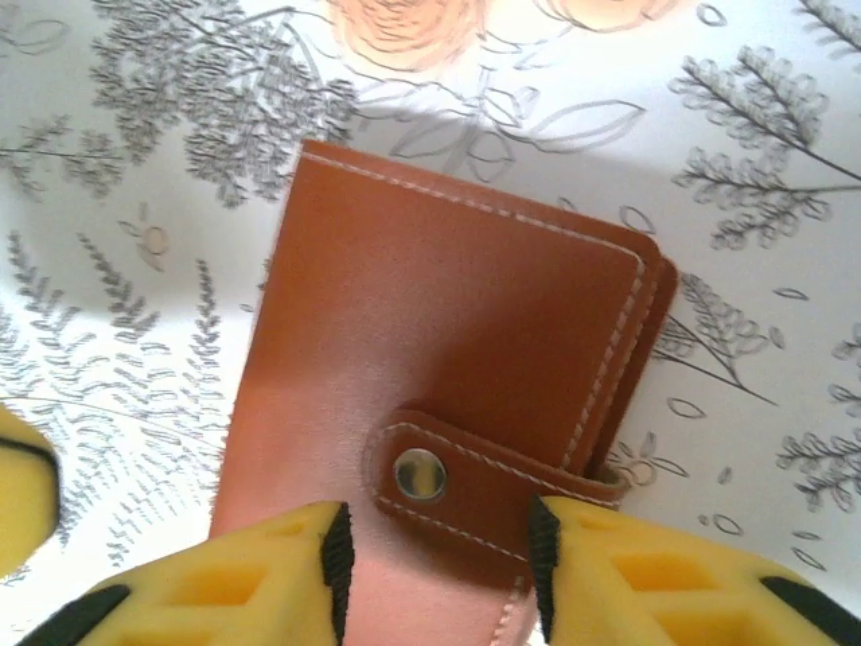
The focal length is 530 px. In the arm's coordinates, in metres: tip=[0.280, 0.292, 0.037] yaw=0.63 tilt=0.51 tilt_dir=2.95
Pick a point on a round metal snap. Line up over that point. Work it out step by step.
Round metal snap: pixel (419, 474)
Where the gripper would land: (448, 514)
Error right in the image ~ -0.006 m
Error up in the image ~ 0.008 m
Image right, in the arm's axes = (cos(yaw), sin(yaw)) = (cos(0.63), sin(0.63)) = (0.808, 0.589)
Image up, in the arm's axes = (-sin(yaw), cos(yaw)) = (-0.589, 0.808)
Move = error right * image right + error up * image up = -0.006 * (0.808, 0.589) + 0.008 * (-0.589, 0.808) = (-0.010, 0.003) m
New position = tip + move = (0.280, 0.292) + (-0.010, 0.003) = (0.270, 0.295) m
Length of the move = sqrt((-0.010)**2 + 0.003**2) = 0.010 m
Lined up before moving (within 0.02 m)? 0.010 < 0.02, so yes
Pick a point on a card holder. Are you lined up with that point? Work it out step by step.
Card holder: pixel (444, 350)
Where the gripper would land: (448, 514)
Error right in the image ~ -0.001 m
Error up in the image ~ 0.031 m
Image right, in the arm's axes = (cos(yaw), sin(yaw)) = (cos(0.63), sin(0.63)) = (0.808, 0.589)
Image up, in the arm's axes = (-sin(yaw), cos(yaw)) = (-0.589, 0.808)
Move = error right * image right + error up * image up = -0.001 * (0.808, 0.589) + 0.031 * (-0.589, 0.808) = (-0.019, 0.024) m
New position = tip + move = (0.280, 0.292) + (-0.019, 0.024) = (0.261, 0.316) m
Length of the move = sqrt((-0.019)**2 + 0.024**2) = 0.031 m
Lined up (within 0.02 m)? 0.031 >= 0.02, so no
